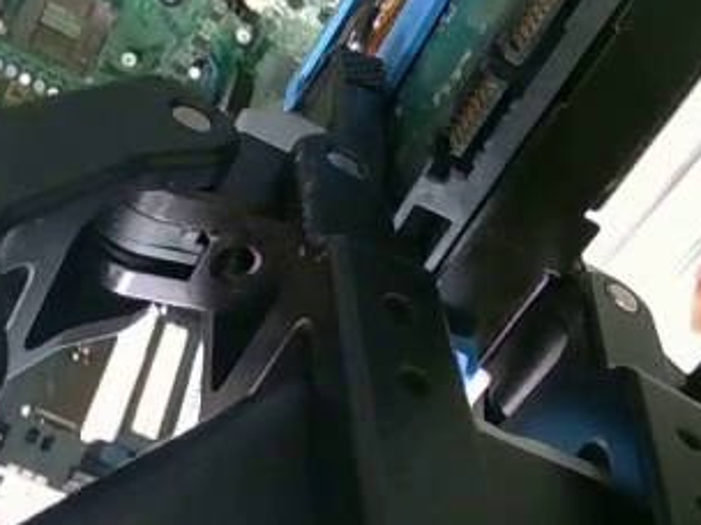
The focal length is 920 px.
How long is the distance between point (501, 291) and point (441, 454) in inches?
2.37

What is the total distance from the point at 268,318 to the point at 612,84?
0.053 metres

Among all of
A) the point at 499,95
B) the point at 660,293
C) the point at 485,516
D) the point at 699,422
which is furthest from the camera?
the point at 660,293

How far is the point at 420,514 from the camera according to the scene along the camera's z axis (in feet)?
0.226

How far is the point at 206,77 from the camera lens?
1.437 feet

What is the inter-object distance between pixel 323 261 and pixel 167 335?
42.3 cm

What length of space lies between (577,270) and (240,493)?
0.238 feet

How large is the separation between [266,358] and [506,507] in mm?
32

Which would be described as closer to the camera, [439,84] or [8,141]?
[8,141]

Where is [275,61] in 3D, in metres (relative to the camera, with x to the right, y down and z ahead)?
(-0.036, -0.097, 0.436)

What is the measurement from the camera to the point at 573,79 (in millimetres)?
116

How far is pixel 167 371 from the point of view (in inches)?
19.06

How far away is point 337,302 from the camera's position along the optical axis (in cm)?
8.8

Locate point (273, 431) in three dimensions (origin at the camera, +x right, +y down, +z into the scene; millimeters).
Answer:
(-7, 14, 79)

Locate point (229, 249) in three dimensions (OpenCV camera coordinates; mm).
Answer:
(-15, -2, 115)

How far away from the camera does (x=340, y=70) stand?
152 mm

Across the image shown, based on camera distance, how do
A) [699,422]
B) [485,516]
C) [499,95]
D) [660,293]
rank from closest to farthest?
[485,516], [699,422], [499,95], [660,293]

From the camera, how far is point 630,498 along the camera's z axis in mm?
88

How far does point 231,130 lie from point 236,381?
1.25 inches

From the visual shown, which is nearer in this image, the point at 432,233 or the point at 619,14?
the point at 619,14

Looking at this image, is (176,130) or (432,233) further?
(432,233)

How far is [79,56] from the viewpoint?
0.437 metres

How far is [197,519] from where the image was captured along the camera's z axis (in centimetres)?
6.9
